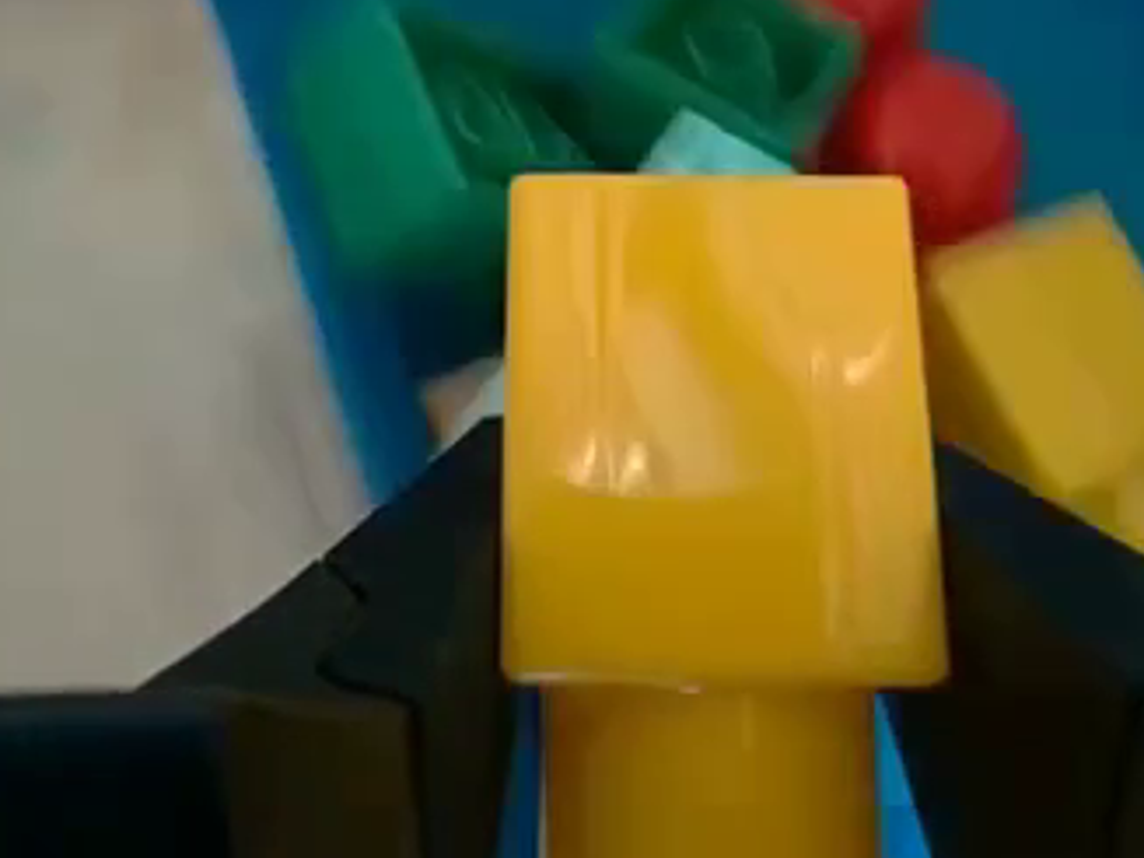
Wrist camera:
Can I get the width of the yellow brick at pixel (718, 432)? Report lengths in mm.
31 millimeters

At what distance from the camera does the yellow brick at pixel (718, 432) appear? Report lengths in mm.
82 millimeters

